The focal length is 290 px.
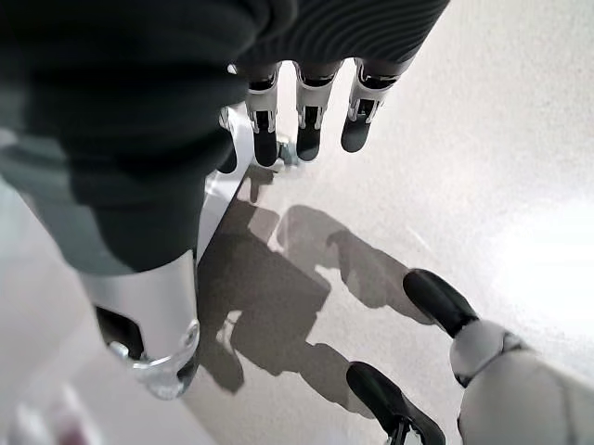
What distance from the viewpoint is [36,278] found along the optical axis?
0.370 meters

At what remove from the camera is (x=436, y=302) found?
49.7cm

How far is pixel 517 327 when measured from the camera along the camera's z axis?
0.528 meters

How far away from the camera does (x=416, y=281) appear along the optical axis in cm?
52.4

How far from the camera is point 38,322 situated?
417 millimetres

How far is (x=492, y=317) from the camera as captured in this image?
1.788 feet

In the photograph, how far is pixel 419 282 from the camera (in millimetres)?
519
